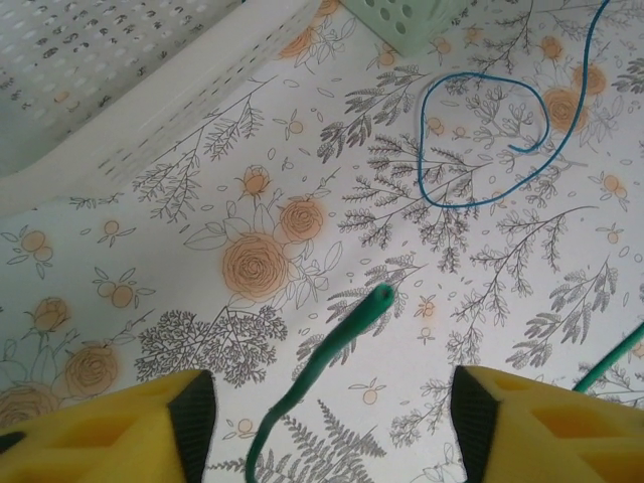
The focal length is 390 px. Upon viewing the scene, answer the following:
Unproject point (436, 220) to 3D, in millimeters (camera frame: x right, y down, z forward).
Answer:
(74, -14, 263)

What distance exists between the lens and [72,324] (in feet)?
0.717

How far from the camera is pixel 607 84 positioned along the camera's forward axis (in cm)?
31.0

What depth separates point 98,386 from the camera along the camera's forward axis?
21.3cm

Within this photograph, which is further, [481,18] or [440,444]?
[481,18]

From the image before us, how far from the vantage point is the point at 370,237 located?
0.254 m

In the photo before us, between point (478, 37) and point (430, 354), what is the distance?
0.244 m

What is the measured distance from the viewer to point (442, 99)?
0.937ft

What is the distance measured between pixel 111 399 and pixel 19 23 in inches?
11.56

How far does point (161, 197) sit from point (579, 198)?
28.8 cm

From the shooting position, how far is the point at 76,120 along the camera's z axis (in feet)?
0.792

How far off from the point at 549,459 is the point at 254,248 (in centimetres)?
20.3

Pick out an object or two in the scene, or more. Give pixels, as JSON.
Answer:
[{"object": "blue cable", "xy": [422, 151]}, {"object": "green cable", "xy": [377, 298]}]

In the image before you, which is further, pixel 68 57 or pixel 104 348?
pixel 68 57

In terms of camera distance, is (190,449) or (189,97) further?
(189,97)

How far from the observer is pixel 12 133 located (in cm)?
23.6

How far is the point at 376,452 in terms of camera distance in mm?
224

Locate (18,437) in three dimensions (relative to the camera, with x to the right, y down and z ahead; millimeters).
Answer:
(-50, 32, 63)
